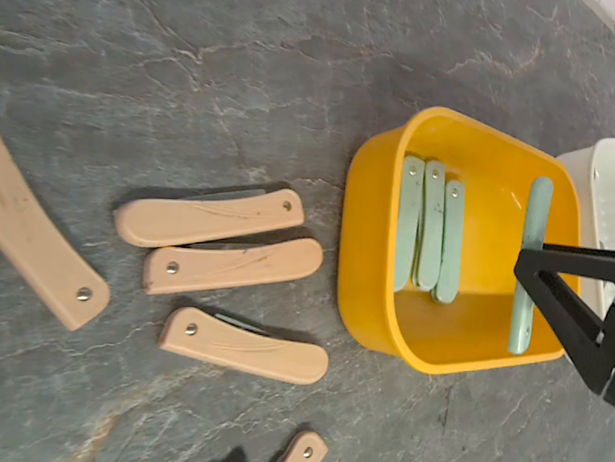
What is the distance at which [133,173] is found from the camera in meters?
0.316

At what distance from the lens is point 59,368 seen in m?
0.298

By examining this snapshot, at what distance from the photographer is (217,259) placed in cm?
32.9

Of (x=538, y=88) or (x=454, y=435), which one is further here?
(x=538, y=88)

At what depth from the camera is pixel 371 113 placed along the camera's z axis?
1.335 ft

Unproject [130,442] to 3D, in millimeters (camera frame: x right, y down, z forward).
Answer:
(-77, 93, 314)

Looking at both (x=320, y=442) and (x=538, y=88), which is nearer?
(x=320, y=442)

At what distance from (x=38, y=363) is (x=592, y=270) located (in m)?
0.249

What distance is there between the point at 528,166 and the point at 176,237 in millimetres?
283

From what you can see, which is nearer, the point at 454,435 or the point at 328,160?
the point at 328,160

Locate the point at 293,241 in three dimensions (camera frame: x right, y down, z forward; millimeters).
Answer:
(-5, 5, 355)

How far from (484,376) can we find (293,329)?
0.203m

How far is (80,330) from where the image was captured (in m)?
0.302

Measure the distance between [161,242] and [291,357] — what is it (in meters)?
0.098

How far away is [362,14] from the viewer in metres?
0.405

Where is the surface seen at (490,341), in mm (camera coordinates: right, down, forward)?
(149, 87, 435)

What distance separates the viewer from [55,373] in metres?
0.297

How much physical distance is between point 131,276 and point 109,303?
1.4 cm

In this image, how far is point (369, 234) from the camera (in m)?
0.343

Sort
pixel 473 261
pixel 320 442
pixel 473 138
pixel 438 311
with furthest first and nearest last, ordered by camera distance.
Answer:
pixel 473 261 > pixel 438 311 > pixel 473 138 > pixel 320 442

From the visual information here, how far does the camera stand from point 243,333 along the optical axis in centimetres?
33.6

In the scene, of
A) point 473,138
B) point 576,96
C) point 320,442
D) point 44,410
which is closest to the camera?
point 44,410

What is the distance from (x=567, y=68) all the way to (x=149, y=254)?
19.98 inches
